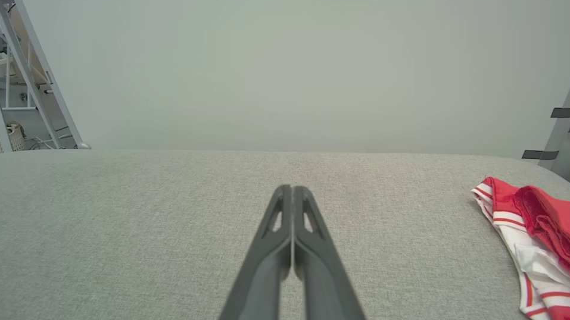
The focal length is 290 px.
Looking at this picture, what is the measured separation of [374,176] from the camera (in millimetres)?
409

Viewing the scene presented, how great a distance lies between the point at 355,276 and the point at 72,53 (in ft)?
2.767

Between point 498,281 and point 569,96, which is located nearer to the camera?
point 498,281

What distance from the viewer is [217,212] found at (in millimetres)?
342

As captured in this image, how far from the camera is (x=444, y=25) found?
529 mm

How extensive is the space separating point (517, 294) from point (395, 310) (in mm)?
108

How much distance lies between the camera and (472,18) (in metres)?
0.514

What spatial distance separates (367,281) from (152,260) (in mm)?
205

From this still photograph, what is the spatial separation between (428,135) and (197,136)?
55.3 centimetres

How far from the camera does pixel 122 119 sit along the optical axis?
794 mm

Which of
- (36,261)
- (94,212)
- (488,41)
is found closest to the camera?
(36,261)

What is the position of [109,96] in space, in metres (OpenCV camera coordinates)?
(-0.466, -0.168, 0.766)

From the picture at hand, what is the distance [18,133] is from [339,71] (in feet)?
5.256

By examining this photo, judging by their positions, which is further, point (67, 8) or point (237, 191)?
point (67, 8)

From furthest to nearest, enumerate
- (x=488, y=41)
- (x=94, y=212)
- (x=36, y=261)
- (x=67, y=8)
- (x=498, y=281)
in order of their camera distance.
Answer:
(x=67, y=8) → (x=488, y=41) → (x=94, y=212) → (x=36, y=261) → (x=498, y=281)

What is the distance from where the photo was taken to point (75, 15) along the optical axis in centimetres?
66.8

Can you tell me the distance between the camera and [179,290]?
0.829 ft

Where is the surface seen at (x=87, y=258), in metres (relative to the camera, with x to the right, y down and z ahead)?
(-0.202, 0.101, 0.289)

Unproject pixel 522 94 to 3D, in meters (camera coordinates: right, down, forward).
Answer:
(0.454, -0.125, 0.557)

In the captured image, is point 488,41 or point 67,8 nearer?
point 488,41

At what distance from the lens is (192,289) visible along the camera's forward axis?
253 millimetres

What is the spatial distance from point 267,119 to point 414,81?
32.4 cm

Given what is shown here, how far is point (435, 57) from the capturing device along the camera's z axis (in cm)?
55.8
